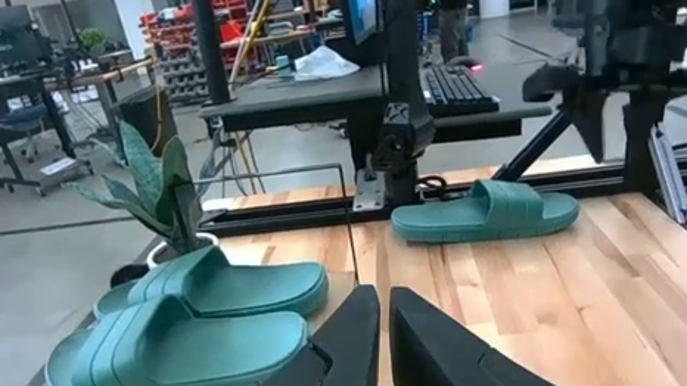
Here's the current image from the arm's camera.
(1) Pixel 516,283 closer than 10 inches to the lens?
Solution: Nope.
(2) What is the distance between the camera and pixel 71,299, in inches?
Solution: 98 inches.
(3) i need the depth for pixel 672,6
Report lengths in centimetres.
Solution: 50 centimetres.
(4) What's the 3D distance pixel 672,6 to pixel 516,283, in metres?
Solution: 0.35 metres.
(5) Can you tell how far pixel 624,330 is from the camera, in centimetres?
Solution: 51 centimetres.
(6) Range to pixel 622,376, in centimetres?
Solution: 45 centimetres.
